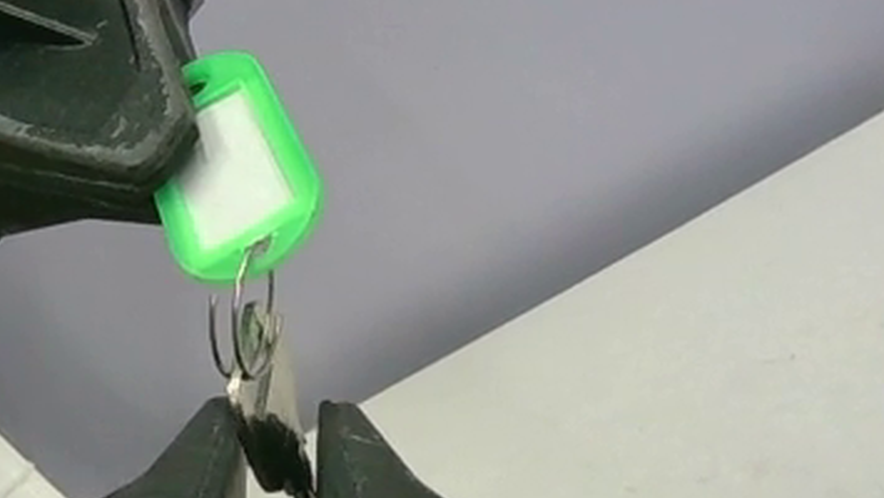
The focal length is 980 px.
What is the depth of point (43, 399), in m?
0.804
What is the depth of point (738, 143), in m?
0.882
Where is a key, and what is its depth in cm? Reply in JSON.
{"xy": [262, 402], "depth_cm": 14.3}
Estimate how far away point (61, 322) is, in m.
0.779
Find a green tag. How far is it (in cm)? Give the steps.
Position in the image: (245, 192)
Edges: (164, 185), (303, 145)
Span in pixels = √((303 − 164)² + (185 − 145)²) = 145 px
Actual span ≈ 2.0 cm
Depth = focal length × actual span / span in pixels = 980 × 2.0 / 145 = 13.5 cm
